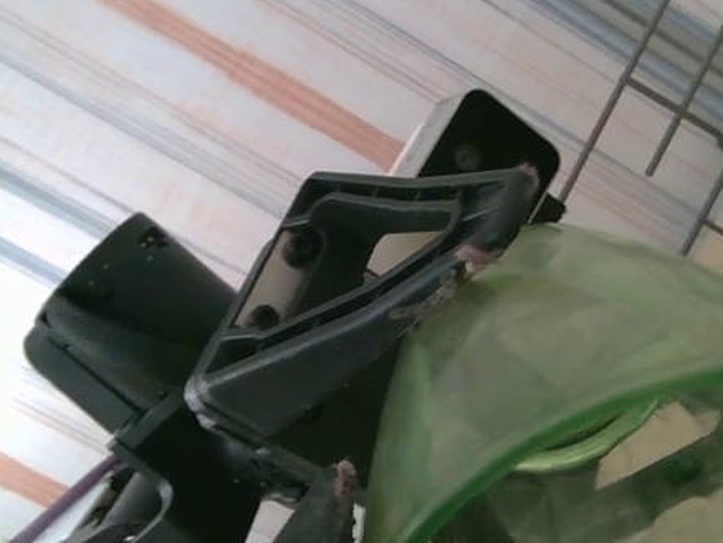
Operator: Work out how far the point at column 128, row 416 is from the camera's viewpoint.
A) 57.6 cm
B) 125.7 cm
C) 26.4 cm
Robot: C)
Operator: Camera-to-point at column 250, row 192 range?
A) 71.8 cm
B) 34.1 cm
C) 16.2 cm
D) 151.0 cm
Robot: A)
Operator: Find the depth of the point at column 19, row 333.
A) 15.1 cm
B) 33.1 cm
C) 6.9 cm
D) 72.4 cm
Robot: D)
Operator: Determine whether the point at column 202, row 126 is positioned farther from the camera than the point at column 373, row 206.
A) No
B) Yes
Robot: B)
Operator: In terms of distance to the camera, which is greater: the point at column 599, row 149 or the point at column 356, row 191?
A) the point at column 356, row 191
B) the point at column 599, row 149
Robot: B)
Operator: How far from the point at column 356, row 191 is the point at column 202, row 126?
A) 59.3 cm
B) 117.2 cm
C) 30.1 cm
Robot: A)
